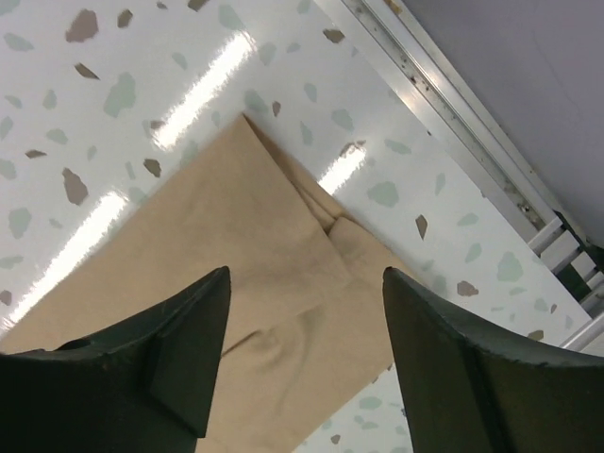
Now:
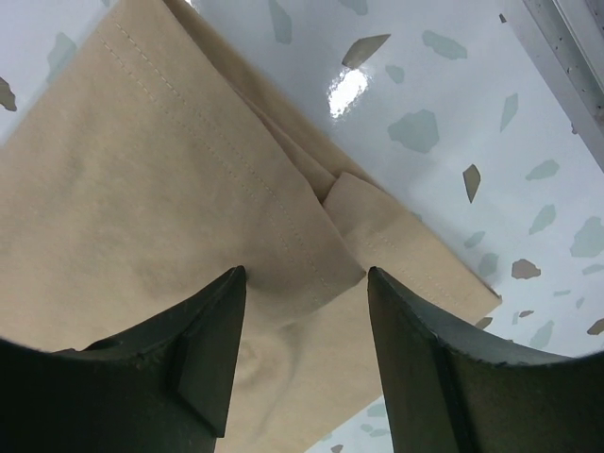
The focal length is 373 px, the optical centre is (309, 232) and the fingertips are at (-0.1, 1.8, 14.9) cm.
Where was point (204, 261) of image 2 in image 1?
[251, 270]
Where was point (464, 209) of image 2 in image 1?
[419, 244]
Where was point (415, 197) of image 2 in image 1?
[386, 235]
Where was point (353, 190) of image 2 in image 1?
[346, 228]
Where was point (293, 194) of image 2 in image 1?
[308, 229]
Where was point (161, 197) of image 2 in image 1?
[232, 228]
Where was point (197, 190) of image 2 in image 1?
[252, 225]
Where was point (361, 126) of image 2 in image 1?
[351, 191]
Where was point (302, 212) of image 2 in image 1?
[314, 240]
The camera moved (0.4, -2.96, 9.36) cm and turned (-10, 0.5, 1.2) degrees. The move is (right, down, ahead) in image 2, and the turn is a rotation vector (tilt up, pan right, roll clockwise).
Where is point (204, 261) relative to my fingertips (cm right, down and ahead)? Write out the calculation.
Match in image 1: (251, 270)
Lens distortion: small
With the camera's turn undone = (251, 270) rotated by (10, -0.5, -1.2) degrees = (248, 206)
Parallax in y = 206 - 261 = -55 px
Pixels from centre = 206 - 232 = -26 px
Depth = (focal length * move down - pixels from centre * move ahead) / parallax = (373 * (-2.96) - (-26) * 9.36) / (-55) = (-1104.08 - (-243.36)) / (-55) = -860.72 / (-55) = 15.6 cm
Right of the camera = (x - centre x) * depth / focal length = (204 - 309) * 15.6 / 373 = -4.4 cm
Down from the camera = (y - centre y) * depth / focal length = (261 - 232) * 15.6 / 373 = 1.2 cm
From the fingertips = (right, down, depth) - fingertips = (-4.4, 1.2, 15.6) - (-0.1, 1.8, 14.9) = (-4.3, -0.6, 0.7) cm
Is that point where the fingertips would close? maybe
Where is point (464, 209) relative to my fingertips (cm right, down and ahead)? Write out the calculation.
Match in image 1: (419, 244)
Lens distortion: small
With the camera's turn undone = (419, 244) rotated by (10, -0.5, -1.2) degrees = (416, 176)
Parallax in x = 416 - 464 = -48 px
Pixels from centre = 416 - 309 = 107 px
Depth = (focal length * move right - pixels from centre * move ahead) / parallax = (373 * 0.4 - 107 * 9.36) / (-48) = (149.2 - 1001.52) / (-48) = -852.32 / (-48) = 17.8 cm
Right of the camera = (x - centre x) * depth / focal length = (464 - 309) * 17.8 / 373 = 7.4 cm
Down from the camera = (y - centre y) * depth / focal length = (209 - 232) * 17.8 / 373 = -1.1 cm
From the fingertips = (right, down, depth) - fingertips = (7.4, -1.1, 17.8) - (-0.1, 1.8, 14.9) = (7.5, -2.9, 2.9) cm
Is that point where the fingertips would close? no
